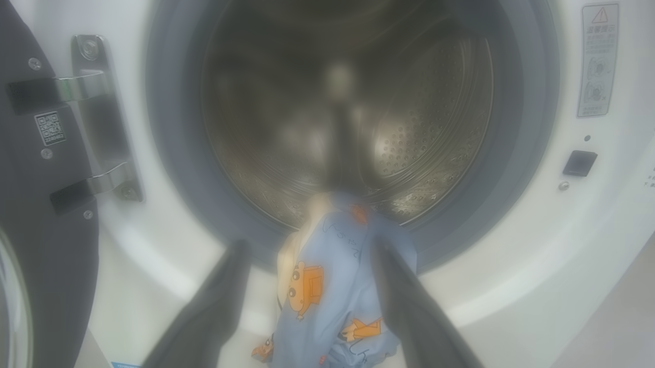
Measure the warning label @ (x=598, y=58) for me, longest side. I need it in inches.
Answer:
3.3 inches.
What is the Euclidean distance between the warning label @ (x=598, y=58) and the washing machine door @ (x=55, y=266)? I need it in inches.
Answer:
17.5 inches.
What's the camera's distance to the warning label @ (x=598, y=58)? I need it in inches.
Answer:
8.6 inches.
